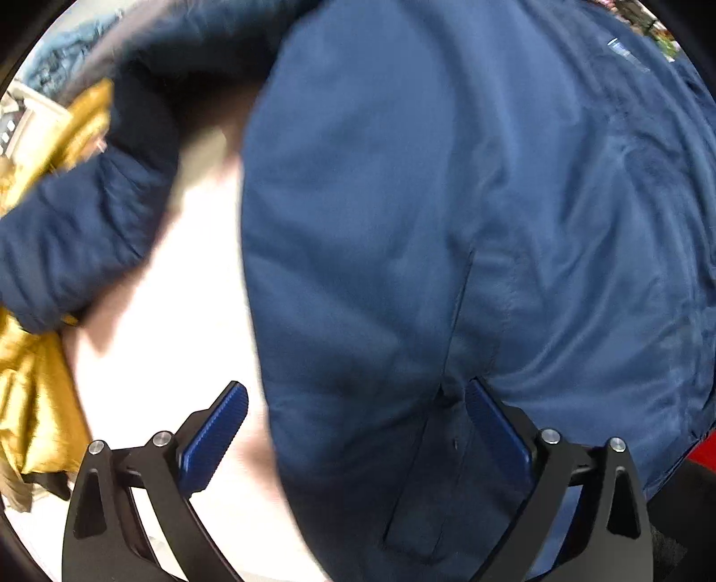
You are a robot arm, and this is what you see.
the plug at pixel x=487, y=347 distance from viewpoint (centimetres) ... not in this picture
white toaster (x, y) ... not found
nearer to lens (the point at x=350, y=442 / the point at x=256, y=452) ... point at x=350, y=442
